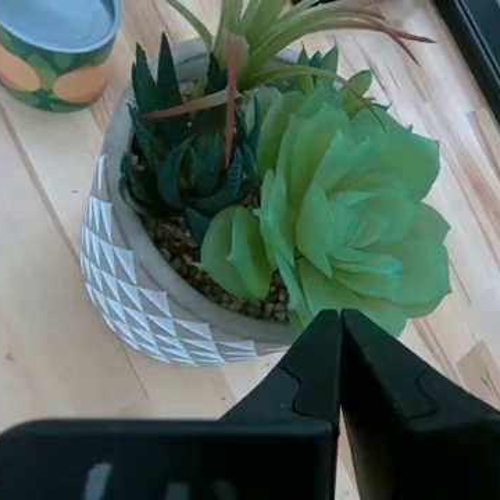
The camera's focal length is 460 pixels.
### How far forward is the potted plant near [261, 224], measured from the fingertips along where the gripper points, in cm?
About 3.3 centimeters, forward only.

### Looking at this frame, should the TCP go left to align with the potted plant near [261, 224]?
Yes.

